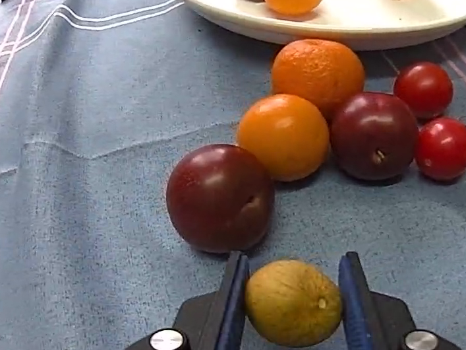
**Question:** If a zoomed-in crop is centered on the orange fruit near (285, 131) and I want it on the red tomato near (446, 140) instead, which way do I slide the crop, right or left?
**Answer:** Right.

**Question:** If the dark fruit near (219, 191) and the red tomato near (446, 140) swapped places, which one would move rightward in the picture, the red tomato near (446, 140) or the dark fruit near (219, 191)?
**Answer:** The dark fruit.

